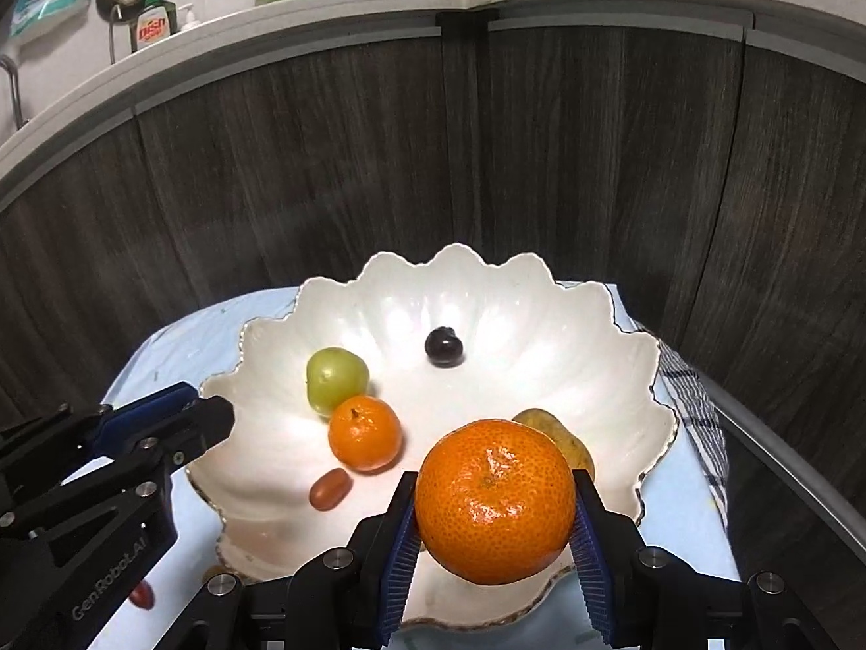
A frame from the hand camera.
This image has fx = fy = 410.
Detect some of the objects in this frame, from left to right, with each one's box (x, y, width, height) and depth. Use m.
white scalloped bowl: [189, 245, 489, 384], 0.299 m
green round fruit: [306, 347, 64, 70], 0.251 m
red date tomato: [308, 467, 45, 44], 0.223 m
dark purple fruit: [424, 326, 40, 41], 0.299 m
yellow brown fruit: [512, 408, 83, 72], 0.200 m

